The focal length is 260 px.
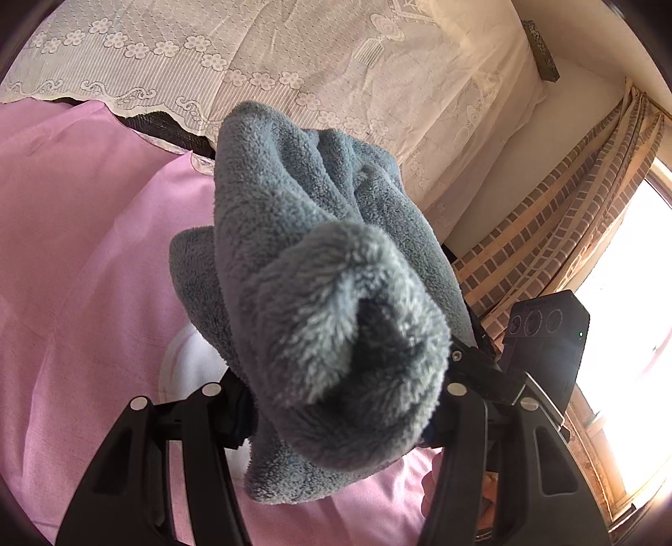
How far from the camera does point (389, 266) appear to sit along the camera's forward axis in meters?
0.06

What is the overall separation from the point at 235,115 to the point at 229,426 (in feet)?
0.39

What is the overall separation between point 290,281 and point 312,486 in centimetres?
7.8

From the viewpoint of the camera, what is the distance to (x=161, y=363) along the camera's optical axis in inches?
6.23

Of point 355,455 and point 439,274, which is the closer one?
point 355,455

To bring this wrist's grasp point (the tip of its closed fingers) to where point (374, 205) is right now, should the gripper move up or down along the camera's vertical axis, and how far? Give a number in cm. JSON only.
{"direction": "up", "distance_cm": 7.2}

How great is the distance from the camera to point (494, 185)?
82.0 cm

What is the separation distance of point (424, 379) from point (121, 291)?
0.767 feet

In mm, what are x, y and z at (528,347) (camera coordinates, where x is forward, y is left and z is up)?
(148, -147, -54)

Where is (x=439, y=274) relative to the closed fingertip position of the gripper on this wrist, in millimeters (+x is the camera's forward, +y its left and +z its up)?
(3, -58, 36)

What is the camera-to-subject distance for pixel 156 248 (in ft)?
0.76

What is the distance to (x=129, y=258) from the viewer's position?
195 mm

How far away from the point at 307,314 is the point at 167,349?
0.18 metres

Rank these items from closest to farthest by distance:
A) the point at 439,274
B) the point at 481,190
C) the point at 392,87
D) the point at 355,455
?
1. the point at 355,455
2. the point at 439,274
3. the point at 392,87
4. the point at 481,190

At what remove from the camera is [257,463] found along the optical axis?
0.07 meters

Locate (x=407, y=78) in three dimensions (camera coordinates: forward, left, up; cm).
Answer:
(46.6, -17.7, 47.3)

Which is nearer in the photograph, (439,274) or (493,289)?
(439,274)

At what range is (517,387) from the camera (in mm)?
83

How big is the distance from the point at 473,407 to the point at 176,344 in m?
0.21

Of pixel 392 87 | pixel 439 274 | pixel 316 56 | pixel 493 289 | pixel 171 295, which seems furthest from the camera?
pixel 493 289

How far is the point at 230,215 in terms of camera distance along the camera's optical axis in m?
0.07

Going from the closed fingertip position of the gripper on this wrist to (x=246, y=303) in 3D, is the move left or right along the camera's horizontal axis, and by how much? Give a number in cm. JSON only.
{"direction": "left", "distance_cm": 2.3}

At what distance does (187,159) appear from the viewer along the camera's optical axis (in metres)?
0.34

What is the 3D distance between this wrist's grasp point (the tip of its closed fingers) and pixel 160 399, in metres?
0.13

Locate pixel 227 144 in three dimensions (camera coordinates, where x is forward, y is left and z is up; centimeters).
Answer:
(8.4, 4.0, 5.0)

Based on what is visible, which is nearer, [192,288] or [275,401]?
[275,401]

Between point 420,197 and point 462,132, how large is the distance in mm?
258
